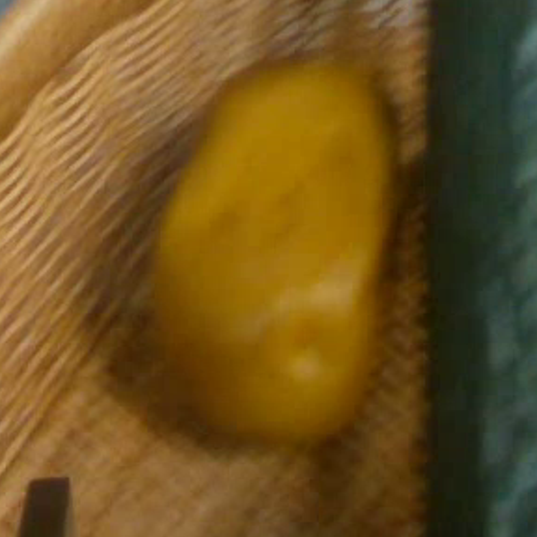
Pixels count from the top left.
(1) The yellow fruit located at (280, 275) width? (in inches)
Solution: 2.0 inches
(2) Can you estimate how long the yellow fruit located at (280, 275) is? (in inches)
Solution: 3.5 inches
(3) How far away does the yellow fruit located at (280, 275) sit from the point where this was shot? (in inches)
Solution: 9.4 inches
